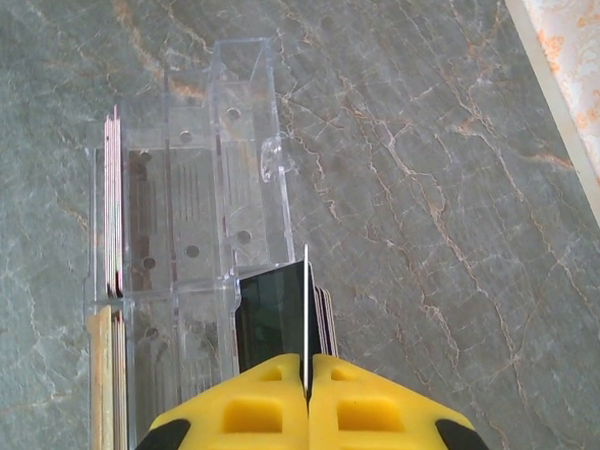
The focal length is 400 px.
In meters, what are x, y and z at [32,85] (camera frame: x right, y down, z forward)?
(-0.169, -0.088, 0.254)

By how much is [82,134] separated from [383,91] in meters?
0.21

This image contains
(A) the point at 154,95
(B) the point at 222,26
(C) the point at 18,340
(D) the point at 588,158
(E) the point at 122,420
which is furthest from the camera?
(D) the point at 588,158

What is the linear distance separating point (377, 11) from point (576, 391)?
0.31 metres

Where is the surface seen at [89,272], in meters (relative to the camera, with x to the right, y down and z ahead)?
(-0.121, 0.027, 0.231)

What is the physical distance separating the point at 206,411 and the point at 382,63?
29.0 cm

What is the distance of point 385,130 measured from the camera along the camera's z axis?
0.28m

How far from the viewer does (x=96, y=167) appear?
24.6cm

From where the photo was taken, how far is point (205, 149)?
0.26 m

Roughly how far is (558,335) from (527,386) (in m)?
0.04

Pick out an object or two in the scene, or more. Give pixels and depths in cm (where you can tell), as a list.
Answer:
- thin dark card [275, 316]: 13.0 cm
- clear plastic compartment tray [240, 118]

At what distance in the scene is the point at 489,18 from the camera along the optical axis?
0.33 meters

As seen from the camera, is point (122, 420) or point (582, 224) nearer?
point (122, 420)

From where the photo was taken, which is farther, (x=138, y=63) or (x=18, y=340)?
(x=138, y=63)

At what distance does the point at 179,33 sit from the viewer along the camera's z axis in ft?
0.92

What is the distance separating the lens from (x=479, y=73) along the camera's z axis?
0.31m

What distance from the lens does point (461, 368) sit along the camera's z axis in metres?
0.25

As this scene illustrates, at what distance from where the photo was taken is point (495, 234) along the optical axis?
0.913 feet
